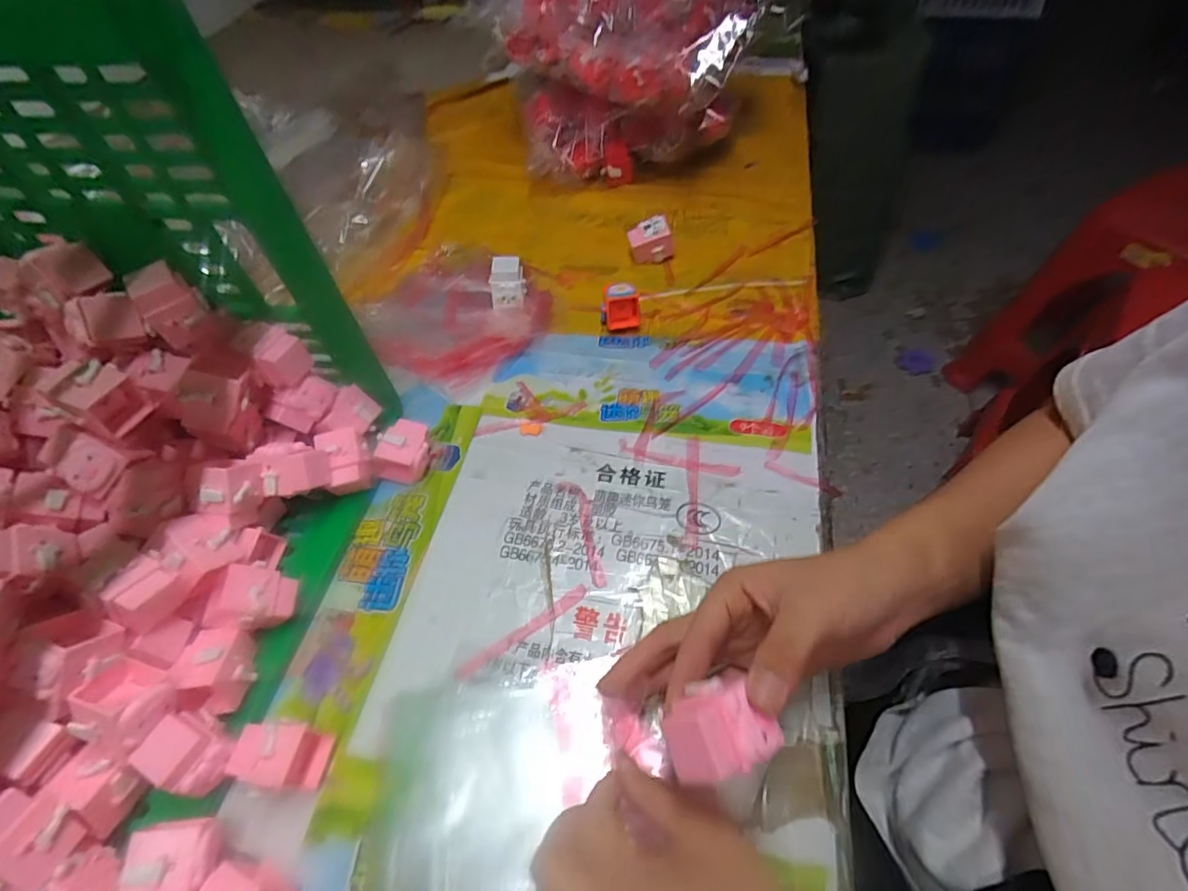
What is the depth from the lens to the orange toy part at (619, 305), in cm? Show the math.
Edge pixels: (621, 283), (621, 332)
Physical size across the view ~ 5.0 cm
Apparent size = 332 - 283 = 49 px
Focal length ~ 550 px
Depth = focal length * physical size / apparent size = 550 * 5.0 / 49 = 56.1 cm
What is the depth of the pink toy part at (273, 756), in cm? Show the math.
Edge pixels: (229, 756), (331, 756)
Physical size across the view ~ 6.2 cm
Apparent size = 331 - 229 = 102 px
Depth = focal length * physical size / apparent size = 550 * 6.2 / 102 = 33.4 cm
